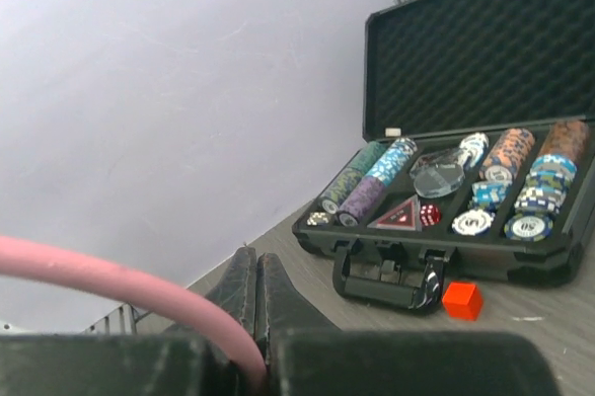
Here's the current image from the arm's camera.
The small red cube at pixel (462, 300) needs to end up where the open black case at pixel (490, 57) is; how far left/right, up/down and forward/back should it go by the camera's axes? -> Right 11 centimeters, then up 28 centimeters, then forward 17 centimeters.
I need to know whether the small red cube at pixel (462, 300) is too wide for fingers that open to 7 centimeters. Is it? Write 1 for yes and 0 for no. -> 0
